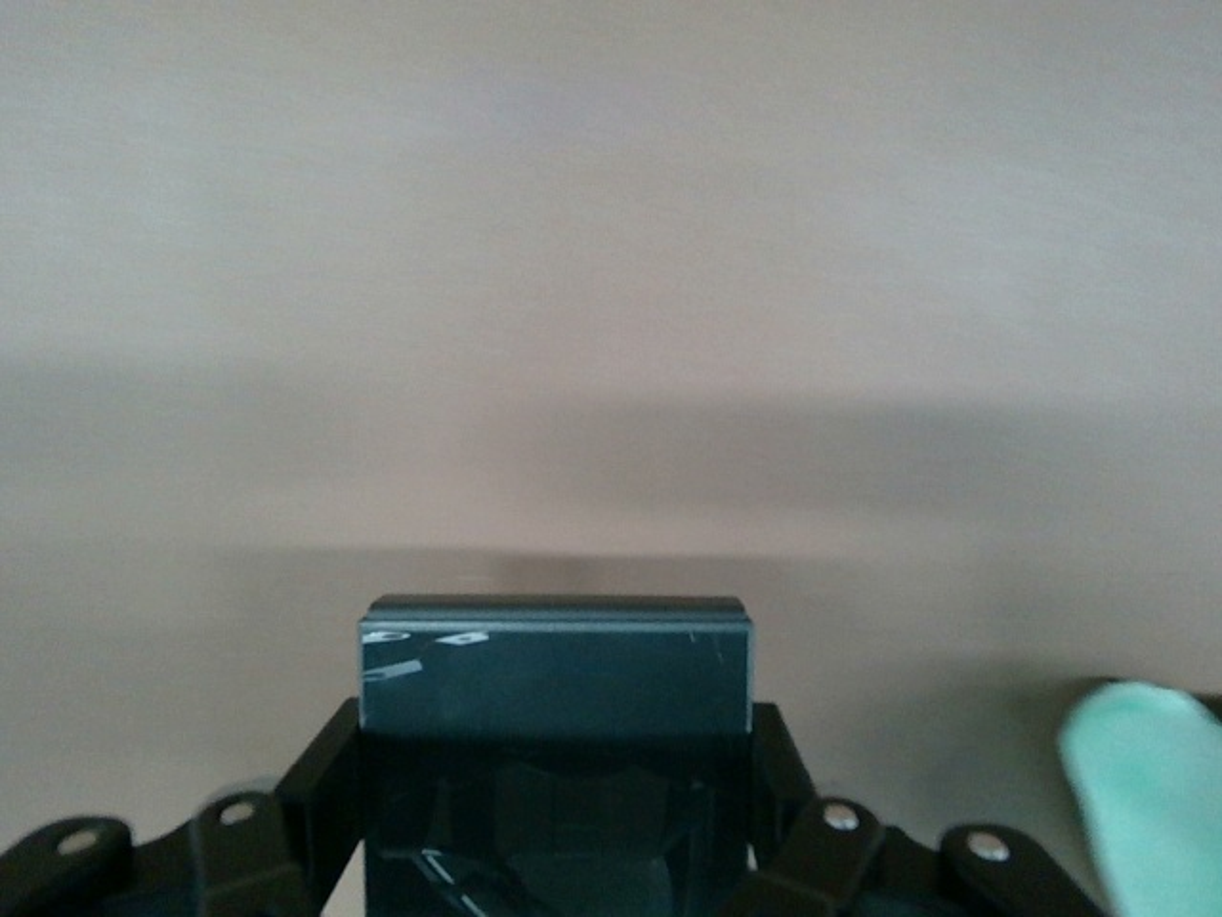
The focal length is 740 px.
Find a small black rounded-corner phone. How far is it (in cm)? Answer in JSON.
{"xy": [556, 734], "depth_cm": 13.6}
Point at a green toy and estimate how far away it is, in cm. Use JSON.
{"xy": [1146, 791], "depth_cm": 20.0}
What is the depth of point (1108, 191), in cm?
19.9
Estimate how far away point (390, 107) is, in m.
0.183
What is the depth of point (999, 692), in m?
0.226
